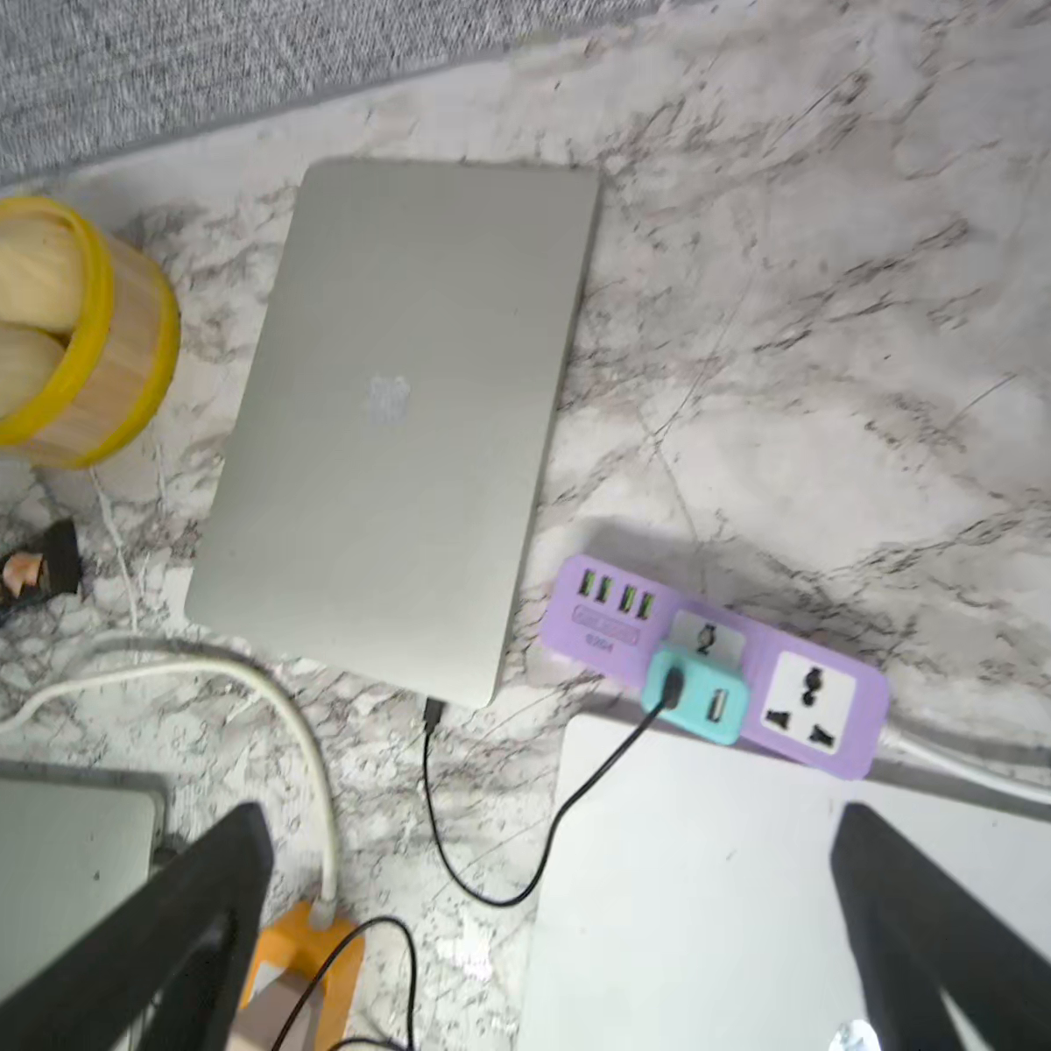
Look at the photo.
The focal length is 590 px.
Operator: The laptop at 385,450: how long?
Robot: 30.3 cm.
Operator: Distance, the laptop at 385,450 to the purple power strip at 613,615?
Robot: 17.0 cm.
Operator: Out of the purple power strip at 613,615 and the laptop at 385,450, which one is the farther away?
Robot: The laptop.
